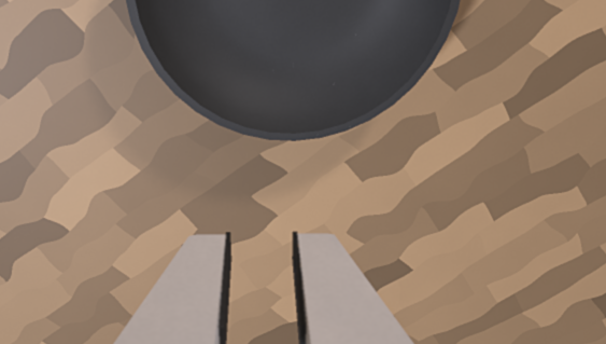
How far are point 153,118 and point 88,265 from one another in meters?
0.080

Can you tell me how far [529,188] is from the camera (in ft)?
0.864

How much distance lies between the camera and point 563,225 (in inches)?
10.79

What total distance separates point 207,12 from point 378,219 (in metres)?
0.114

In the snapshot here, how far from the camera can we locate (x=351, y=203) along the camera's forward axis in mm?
261

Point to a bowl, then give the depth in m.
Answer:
(292, 21), 0.217 m

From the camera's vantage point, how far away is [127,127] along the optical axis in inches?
9.31

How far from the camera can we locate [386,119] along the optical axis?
0.798 feet

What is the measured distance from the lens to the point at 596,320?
303mm

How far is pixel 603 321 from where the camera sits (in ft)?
0.996

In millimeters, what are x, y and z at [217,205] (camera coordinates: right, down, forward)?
(-36, 14, 256)

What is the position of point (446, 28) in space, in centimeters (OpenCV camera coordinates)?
(4.7, -4.7, 20.5)

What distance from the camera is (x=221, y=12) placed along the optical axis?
214mm
